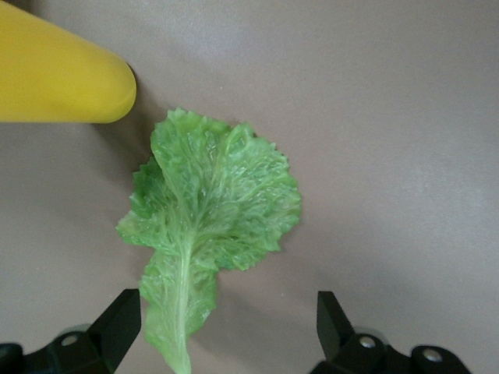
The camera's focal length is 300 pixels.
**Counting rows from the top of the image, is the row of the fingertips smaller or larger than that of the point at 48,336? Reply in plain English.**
The row number is smaller for the fingertips.

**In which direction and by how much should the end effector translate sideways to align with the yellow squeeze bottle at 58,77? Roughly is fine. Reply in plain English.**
3 inches left, more or less.

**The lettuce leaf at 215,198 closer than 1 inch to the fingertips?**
no

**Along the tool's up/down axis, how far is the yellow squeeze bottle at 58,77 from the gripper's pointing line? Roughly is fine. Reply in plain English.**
Approximately 4 inches up.

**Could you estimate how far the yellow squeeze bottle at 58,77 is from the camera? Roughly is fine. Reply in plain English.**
Maybe 5 inches.

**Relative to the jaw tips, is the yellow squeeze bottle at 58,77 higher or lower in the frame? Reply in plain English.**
In the frame, the yellow squeeze bottle at 58,77 appears higher than the jaw tips.

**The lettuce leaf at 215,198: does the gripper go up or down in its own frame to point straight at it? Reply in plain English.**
Move the gripper up.

